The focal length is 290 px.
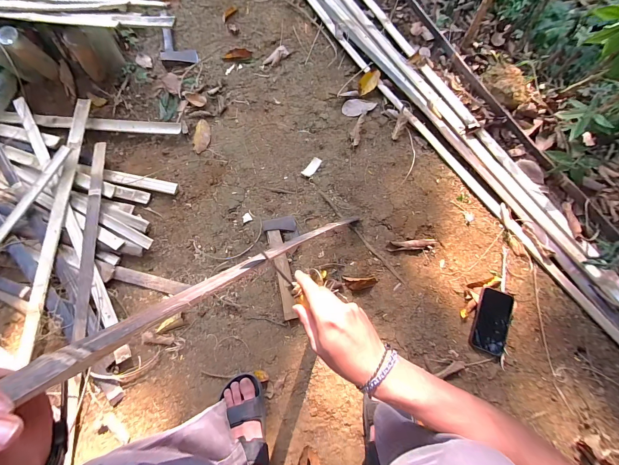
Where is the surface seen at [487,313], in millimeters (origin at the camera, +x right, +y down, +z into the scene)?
(427, 194, 690)

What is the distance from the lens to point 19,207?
78.4 centimetres

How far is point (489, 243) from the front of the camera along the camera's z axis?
0.765m

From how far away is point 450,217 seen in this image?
2.588 feet

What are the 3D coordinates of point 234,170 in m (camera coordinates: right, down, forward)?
(-0.228, -0.188, 0.869)

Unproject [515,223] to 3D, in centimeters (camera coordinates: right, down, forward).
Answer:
(56.1, -2.4, 78.1)

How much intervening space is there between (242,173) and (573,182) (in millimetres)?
944

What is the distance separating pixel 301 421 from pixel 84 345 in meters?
0.587

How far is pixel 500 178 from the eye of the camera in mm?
848

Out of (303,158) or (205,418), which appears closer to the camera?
(205,418)

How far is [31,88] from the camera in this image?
92.4cm

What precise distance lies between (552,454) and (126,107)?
1272 millimetres

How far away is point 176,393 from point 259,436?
230 mm

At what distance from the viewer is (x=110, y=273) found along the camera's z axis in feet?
2.478

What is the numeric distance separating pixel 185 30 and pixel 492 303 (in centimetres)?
136.6

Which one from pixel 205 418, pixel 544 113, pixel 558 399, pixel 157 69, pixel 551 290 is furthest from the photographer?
pixel 157 69

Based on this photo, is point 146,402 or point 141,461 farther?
point 146,402

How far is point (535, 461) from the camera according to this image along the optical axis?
0.988 ft

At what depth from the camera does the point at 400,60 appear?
1016 mm

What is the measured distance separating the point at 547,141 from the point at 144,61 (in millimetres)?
1376

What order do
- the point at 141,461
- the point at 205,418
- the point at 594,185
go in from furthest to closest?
the point at 594,185 > the point at 205,418 > the point at 141,461

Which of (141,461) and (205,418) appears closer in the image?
(141,461)

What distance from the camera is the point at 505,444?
31.3 centimetres
